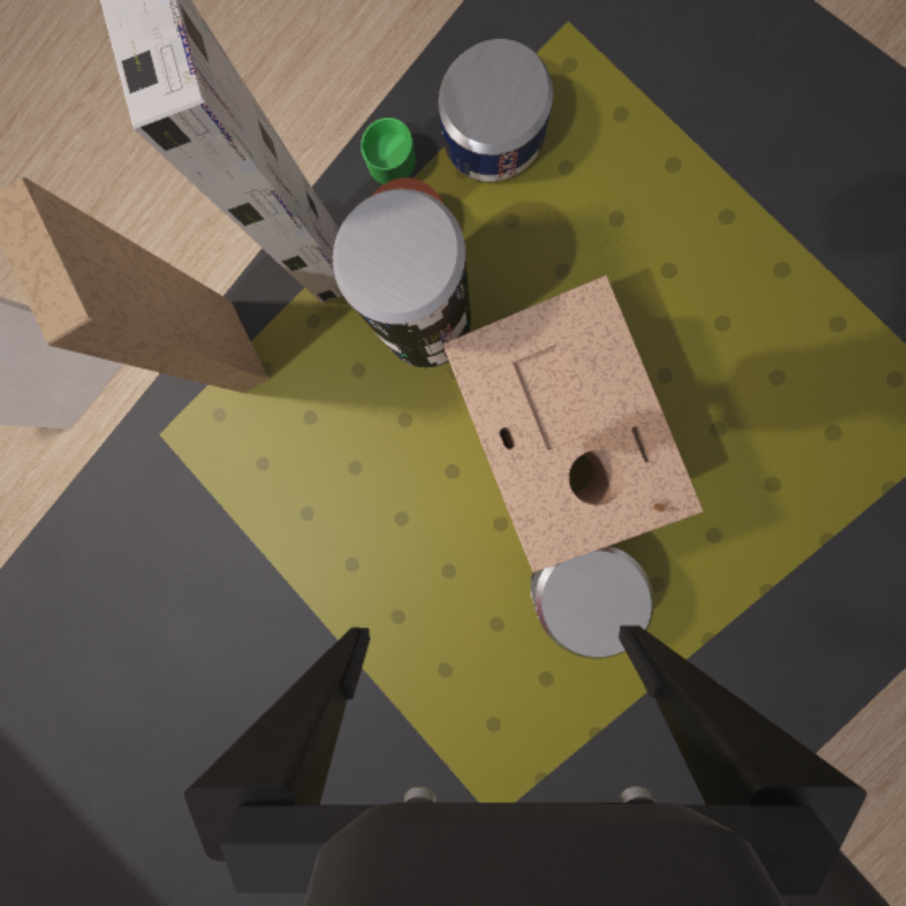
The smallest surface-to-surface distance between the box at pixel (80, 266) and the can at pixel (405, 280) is 4.4 in.
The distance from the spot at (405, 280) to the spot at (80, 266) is 6.4 in.
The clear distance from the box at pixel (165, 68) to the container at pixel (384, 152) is 2.1 in.
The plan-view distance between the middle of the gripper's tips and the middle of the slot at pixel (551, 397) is 3.9 in.
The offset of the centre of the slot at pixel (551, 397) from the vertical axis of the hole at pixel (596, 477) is 2.3 in.
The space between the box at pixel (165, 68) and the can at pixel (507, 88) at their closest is 4.3 in.
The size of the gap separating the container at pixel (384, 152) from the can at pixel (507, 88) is 1.0 in.
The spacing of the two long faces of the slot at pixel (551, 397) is 1.2 in.
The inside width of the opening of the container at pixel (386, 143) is 1.6 in.
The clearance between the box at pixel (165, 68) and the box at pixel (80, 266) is 2.9 in.
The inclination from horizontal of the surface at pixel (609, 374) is 0 degrees.
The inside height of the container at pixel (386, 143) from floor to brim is 0.5 in.
